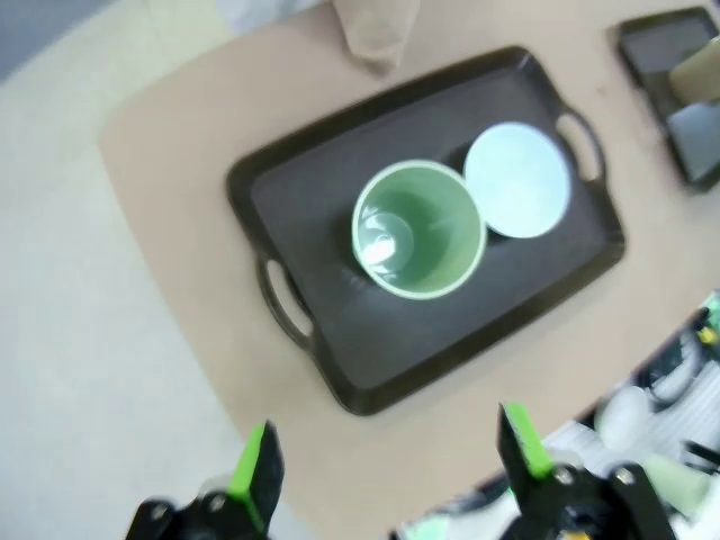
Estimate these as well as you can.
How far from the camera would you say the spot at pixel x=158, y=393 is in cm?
~39 cm

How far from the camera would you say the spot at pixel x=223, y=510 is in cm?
~9 cm

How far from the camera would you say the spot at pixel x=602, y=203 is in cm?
~43 cm

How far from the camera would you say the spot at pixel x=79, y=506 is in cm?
~39 cm

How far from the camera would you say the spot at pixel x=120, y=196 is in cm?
~36 cm

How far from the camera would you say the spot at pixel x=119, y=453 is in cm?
~39 cm

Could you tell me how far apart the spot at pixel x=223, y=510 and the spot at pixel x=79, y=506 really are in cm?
~51 cm

